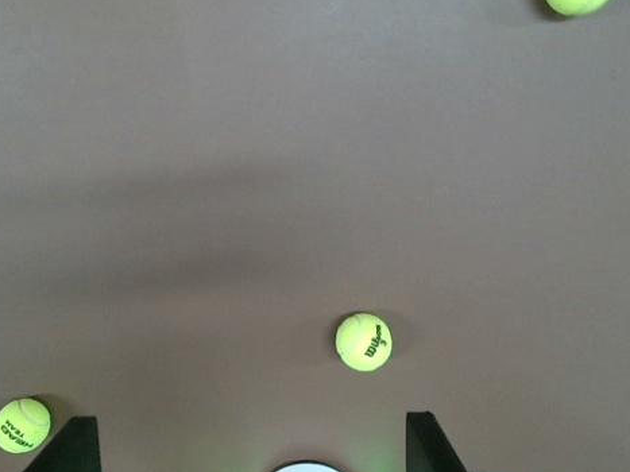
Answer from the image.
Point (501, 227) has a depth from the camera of 63.9 cm.
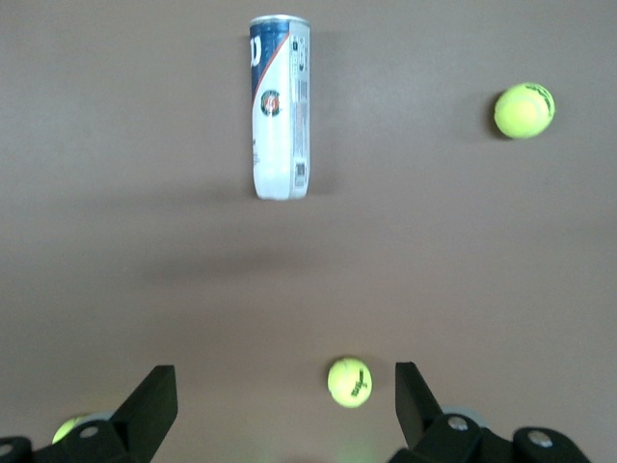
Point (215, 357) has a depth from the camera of 60.7 cm.
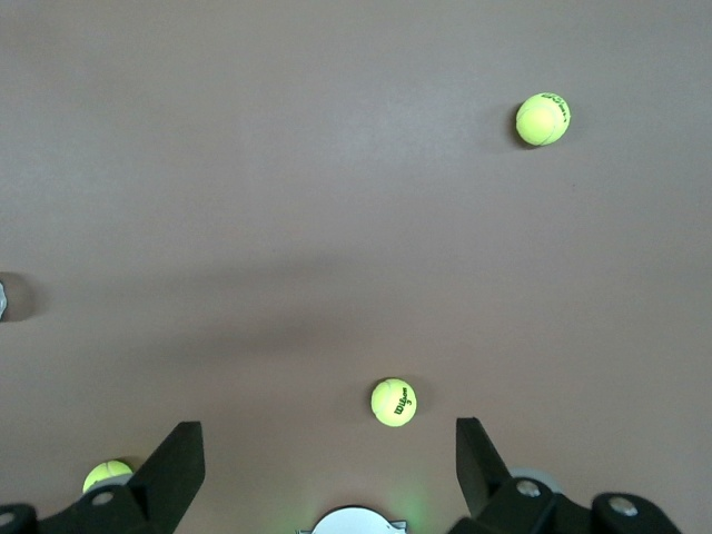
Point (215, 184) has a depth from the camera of 61.3 cm.
